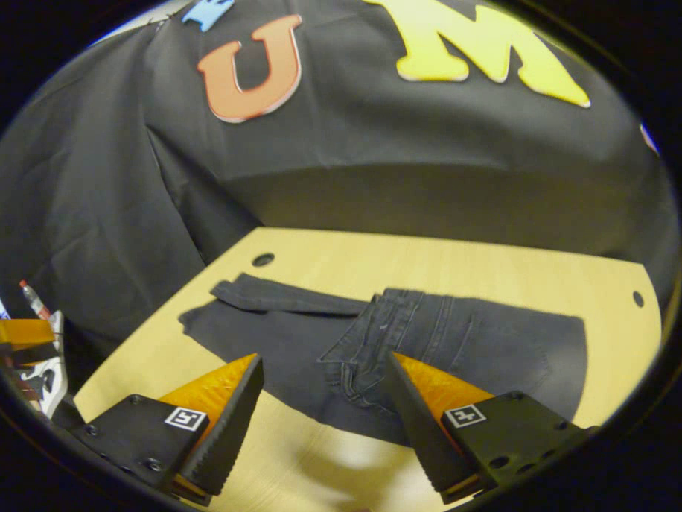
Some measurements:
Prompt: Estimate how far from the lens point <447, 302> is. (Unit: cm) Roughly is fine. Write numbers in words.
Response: thirty centimetres

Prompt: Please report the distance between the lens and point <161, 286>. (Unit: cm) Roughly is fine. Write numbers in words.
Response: seventy-one centimetres

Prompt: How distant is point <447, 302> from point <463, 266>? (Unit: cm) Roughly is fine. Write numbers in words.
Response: twelve centimetres

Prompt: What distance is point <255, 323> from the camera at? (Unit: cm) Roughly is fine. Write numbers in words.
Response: thirty-one centimetres

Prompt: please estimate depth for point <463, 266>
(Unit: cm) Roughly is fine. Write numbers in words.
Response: thirty-nine centimetres

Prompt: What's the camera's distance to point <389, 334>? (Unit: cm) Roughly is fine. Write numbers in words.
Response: twenty-six centimetres

